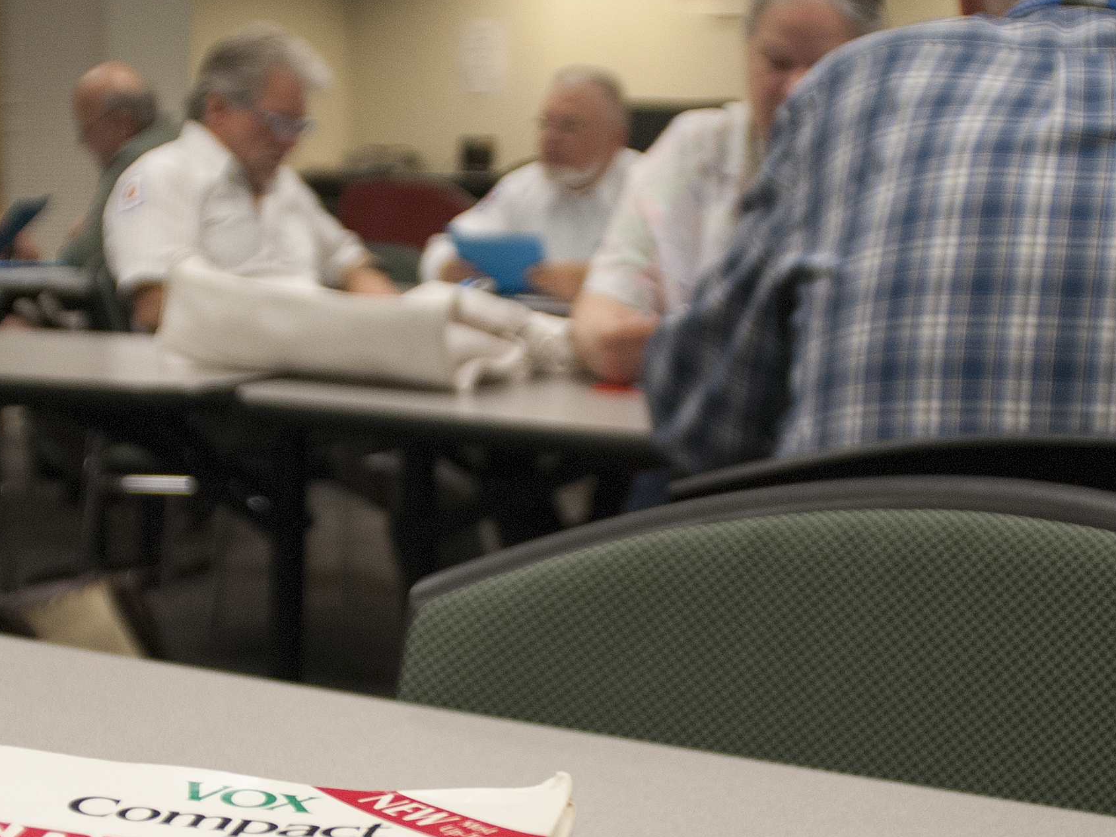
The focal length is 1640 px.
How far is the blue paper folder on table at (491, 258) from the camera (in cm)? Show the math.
Edge pixels: (452, 242), (543, 242)
True size ~ 17.3 cm
Size in the image = 543 - 452 = 91 px
Distance = focal length * true size / size in the image = 1640 * 17.3 / 91 = 311.8 cm
